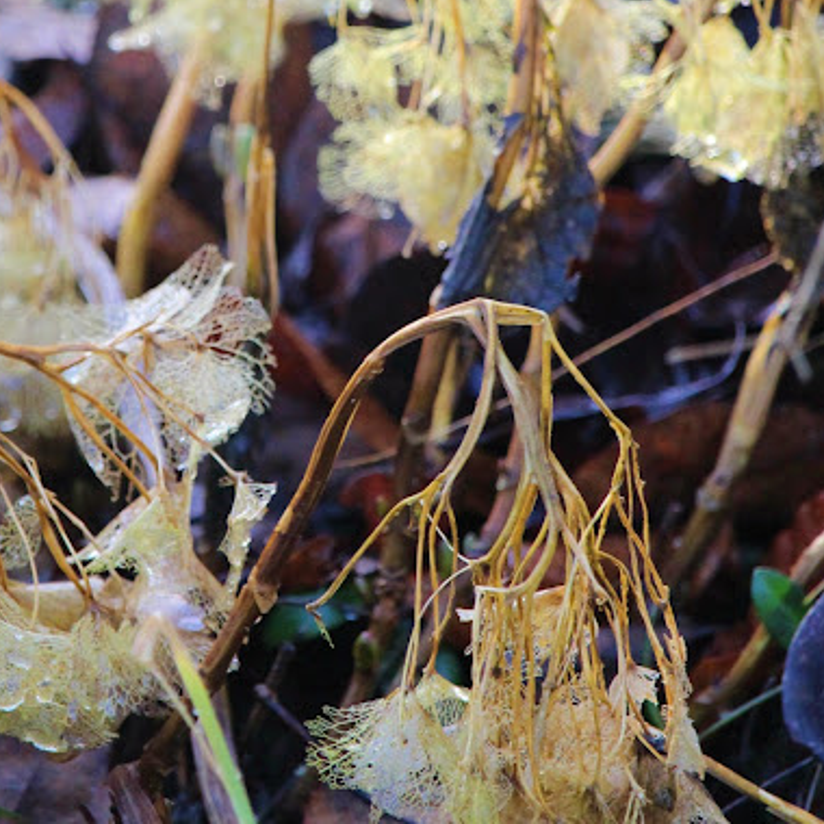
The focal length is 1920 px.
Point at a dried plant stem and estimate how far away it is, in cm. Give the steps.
Location: (300, 512)
Edges: (144, 777), (478, 300)
Size in the image = √((478 − 144)² + (777 − 300)²) = 582 px
True size ≈ 14.1 cm
Depth = focal length × true size / size in the image = 1920 × 14.1 / 582 = 46.5 cm
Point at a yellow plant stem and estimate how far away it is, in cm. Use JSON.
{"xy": [766, 376], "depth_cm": 61.2}
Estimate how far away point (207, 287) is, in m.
0.514
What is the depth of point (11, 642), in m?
0.448
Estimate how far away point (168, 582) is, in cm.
47.2
